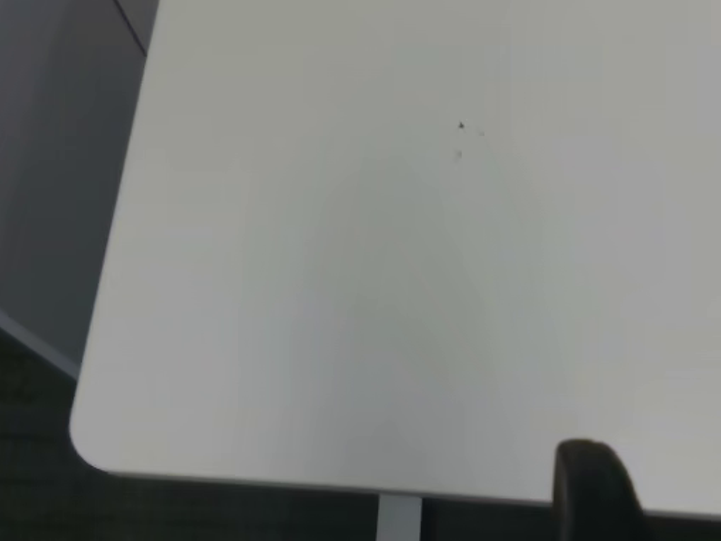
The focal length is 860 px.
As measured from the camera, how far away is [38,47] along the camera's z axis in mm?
892

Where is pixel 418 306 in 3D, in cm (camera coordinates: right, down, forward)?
(3.4, 2.1, 50.5)

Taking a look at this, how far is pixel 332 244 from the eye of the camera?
1.735 ft

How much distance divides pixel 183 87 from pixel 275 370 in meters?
0.211

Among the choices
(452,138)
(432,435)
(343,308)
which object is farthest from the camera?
(452,138)

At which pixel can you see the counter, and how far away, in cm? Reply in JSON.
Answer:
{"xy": [367, 309], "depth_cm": 50.9}

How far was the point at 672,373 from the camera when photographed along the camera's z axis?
47.0cm

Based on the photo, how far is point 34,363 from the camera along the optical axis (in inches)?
52.82

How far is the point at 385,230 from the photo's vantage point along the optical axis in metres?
0.528

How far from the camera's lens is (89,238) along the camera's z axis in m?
1.006

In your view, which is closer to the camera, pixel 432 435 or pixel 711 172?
pixel 432 435

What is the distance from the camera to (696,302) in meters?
0.484

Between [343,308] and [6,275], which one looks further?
[6,275]

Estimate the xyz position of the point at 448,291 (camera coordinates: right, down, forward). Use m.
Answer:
(0.052, 0.012, 0.507)

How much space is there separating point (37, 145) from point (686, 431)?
0.698 meters

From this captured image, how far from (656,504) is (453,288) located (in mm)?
163

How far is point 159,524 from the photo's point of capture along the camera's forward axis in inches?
47.91

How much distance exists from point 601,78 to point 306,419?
284 mm
